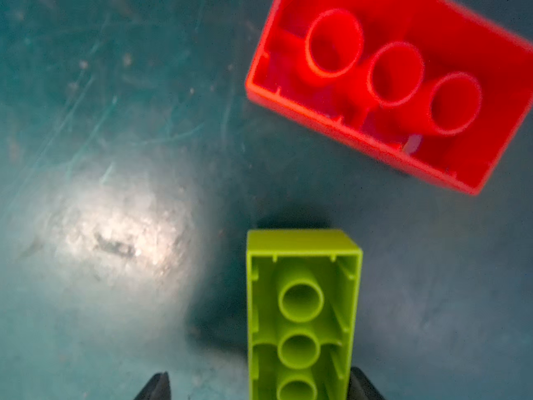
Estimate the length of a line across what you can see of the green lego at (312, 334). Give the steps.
Real size ~ 3.1 cm
Opposite edges: (248, 334), (353, 334)
Size in the image = 353 - 248 = 105 px
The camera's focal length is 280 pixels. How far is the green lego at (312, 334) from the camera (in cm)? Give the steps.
Distance = focal length * real size / size in the image = 280 * 3.1 / 105 = 8.3 cm
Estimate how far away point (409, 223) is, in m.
0.098
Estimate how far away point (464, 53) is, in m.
0.070
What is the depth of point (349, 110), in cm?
8.1
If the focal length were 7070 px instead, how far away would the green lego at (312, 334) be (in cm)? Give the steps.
Distance = focal length * real size / size in the image = 7070 * 3.1 / 105 = 208.7 cm
